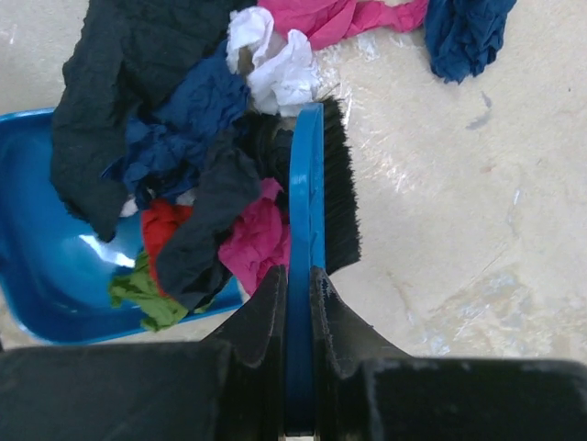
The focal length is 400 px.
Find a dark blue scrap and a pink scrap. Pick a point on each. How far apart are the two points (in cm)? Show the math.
Dark blue scrap: at (464, 22), depth ≈ 18.5 cm
Pink scrap: at (331, 20), depth ≈ 17.7 cm
Offset in the image plane ≈ 6.3 cm
Depth offset = 18.5 - 17.7 = 0.8 cm
Straight-line distance = √(offset in the image plane² + depth offset²) = √(6.3² + 0.8²) = 6.4 cm
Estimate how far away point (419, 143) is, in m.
0.221
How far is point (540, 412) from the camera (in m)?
0.031
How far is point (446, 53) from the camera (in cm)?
19.3
